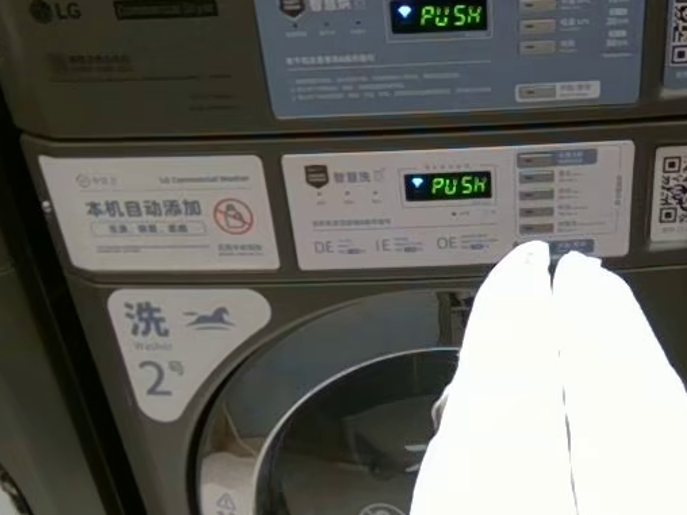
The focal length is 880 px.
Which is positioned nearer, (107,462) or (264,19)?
(264,19)

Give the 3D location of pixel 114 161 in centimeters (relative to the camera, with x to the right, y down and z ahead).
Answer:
(-18.0, -7.5, 76.6)

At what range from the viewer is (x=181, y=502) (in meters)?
0.954

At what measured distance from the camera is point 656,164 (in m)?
0.704

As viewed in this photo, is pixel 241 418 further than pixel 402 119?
Yes

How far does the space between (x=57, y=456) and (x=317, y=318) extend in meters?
0.350

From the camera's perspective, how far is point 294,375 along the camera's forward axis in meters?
0.856

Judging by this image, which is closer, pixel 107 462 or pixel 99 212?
pixel 99 212

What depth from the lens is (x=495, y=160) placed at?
2.339ft

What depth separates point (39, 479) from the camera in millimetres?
977

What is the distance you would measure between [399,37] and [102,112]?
0.794 feet

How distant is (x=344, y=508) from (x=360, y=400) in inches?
5.75

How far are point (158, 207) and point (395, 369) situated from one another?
25.5 centimetres

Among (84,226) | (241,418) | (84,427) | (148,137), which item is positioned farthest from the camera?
(84,427)

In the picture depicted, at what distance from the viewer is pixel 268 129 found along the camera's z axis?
0.728 metres

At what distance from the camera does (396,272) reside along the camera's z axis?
0.775 meters

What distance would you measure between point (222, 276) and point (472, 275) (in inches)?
8.56

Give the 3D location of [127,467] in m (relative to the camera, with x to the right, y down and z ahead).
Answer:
(-0.240, 0.239, 1.045)

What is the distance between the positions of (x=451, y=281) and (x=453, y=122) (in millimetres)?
143

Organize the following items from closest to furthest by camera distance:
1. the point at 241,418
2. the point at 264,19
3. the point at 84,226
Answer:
the point at 264,19 → the point at 84,226 → the point at 241,418

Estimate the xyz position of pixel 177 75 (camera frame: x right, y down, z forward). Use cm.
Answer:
(-12.1, -13.5, 71.7)

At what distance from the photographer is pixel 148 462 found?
0.937m

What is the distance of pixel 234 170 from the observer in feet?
2.463
